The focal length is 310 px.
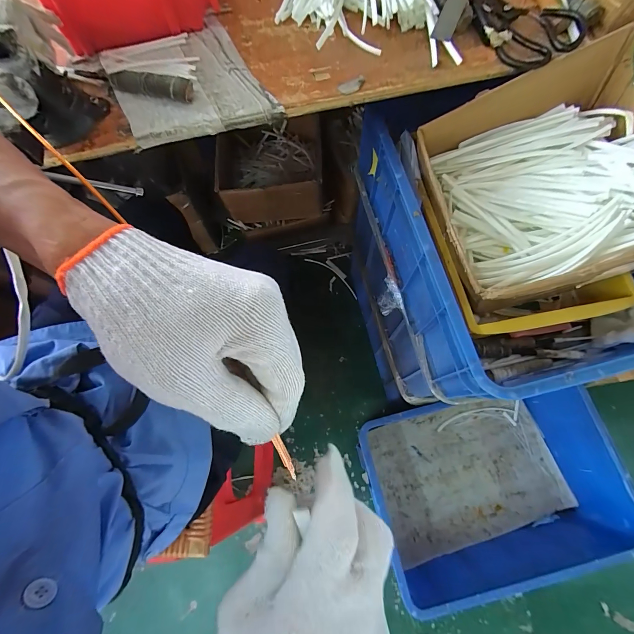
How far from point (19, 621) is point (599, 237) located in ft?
2.416

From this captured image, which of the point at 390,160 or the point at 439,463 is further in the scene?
the point at 439,463

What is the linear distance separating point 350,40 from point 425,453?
1060 millimetres

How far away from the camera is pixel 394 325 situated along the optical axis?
0.837m

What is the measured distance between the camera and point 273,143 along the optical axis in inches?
41.76

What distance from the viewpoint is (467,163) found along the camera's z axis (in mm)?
572

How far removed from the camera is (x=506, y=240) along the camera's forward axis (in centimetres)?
55.0

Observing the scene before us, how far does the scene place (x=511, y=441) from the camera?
1.019m

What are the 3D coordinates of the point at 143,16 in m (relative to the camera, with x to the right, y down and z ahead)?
(-0.269, -0.468, 0.487)

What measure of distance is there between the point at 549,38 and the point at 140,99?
653 mm

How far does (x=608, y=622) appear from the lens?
90.1 cm

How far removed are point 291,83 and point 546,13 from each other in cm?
41.5

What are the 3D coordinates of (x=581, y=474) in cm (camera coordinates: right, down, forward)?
(75.9, 45.1, 89.8)

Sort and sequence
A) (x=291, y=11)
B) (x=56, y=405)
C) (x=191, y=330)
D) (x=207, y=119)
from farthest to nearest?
1. (x=291, y=11)
2. (x=207, y=119)
3. (x=56, y=405)
4. (x=191, y=330)

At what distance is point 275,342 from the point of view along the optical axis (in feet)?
0.524

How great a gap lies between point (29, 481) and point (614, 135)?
2.947 feet

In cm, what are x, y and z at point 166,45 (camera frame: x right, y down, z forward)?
(-23.6, -42.5, 49.0)

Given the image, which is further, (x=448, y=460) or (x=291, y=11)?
(x=448, y=460)

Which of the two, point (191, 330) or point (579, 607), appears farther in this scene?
point (579, 607)

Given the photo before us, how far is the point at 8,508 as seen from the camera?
23.1 cm

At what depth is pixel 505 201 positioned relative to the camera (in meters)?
0.549

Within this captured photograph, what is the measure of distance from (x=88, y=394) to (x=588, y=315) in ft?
2.478

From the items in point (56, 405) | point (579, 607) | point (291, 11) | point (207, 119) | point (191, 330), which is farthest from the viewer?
point (579, 607)
